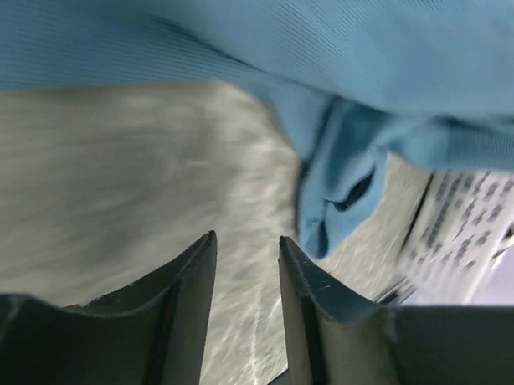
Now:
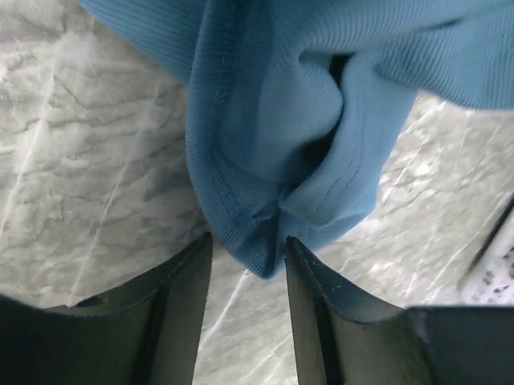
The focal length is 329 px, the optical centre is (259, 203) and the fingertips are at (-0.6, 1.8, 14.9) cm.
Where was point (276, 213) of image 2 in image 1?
[323, 220]
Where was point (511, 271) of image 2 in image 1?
[428, 244]
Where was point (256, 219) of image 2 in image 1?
[314, 223]
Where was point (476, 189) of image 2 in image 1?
[404, 196]
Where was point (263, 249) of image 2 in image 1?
[317, 241]
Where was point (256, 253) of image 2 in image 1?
[314, 243]
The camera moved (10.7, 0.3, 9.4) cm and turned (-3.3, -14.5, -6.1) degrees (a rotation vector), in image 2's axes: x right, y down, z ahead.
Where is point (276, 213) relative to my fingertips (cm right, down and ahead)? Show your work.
Same point in image 1: (323, 220)
Lens distortion: small
Without the rotation = (323, 220) rotated by (3.3, 14.5, 6.1) degrees = (414, 214)
Parallax in x = 414 - 276 = 138 px
Pixels from centre = 414 - 259 = 155 px
Depth = (focal length * move right - pixels from centre * move ahead) / parallax = (329 * 10.7 - 155 * 9.4) / 138 = (3520.3 - 1457) / 138 = 2063.3 / 138 = 15.0 cm
Right of the camera = (x - centre x) * depth / focal length = (276 - 259) * 15.0 / 329 = 0.8 cm
Down from the camera = (y - centre y) * depth / focal length = (213 - 203) * 15.0 / 329 = 0.5 cm
From the fingertips = (right, down, depth) - fingertips = (0.8, 0.5, 15.0) - (-0.6, 1.8, 14.9) = (1.4, -1.3, 0.1) cm
Would closing now pinch that exact spot? maybe
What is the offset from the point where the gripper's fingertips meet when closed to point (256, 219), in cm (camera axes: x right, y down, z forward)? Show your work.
Same point in image 1: (314, 223)
Lens distortion: small
Without the rotation = (314, 223) rotated by (3.3, 14.5, 6.1) degrees = (403, 216)
Parallax in x = 403 - 256 = 147 px
Pixels from centre = 403 - 259 = 144 px
Depth = (focal length * move right - pixels from centre * move ahead) / parallax = (329 * 10.7 - 144 * 9.4) / 147 = (3520.3 - 1353.6) / 147 = 2166.7 / 147 = 14.7 cm
Right of the camera = (x - centre x) * depth / focal length = (256 - 259) * 14.7 / 329 = -0.1 cm
Down from the camera = (y - centre y) * depth / focal length = (219 - 203) * 14.7 / 329 = 0.7 cm
From the fingertips = (right, down, depth) - fingertips = (-0.1, 0.7, 14.7) - (-0.6, 1.8, 14.9) = (0.5, -1.1, -0.2) cm
Would closing now pinch that exact spot? maybe
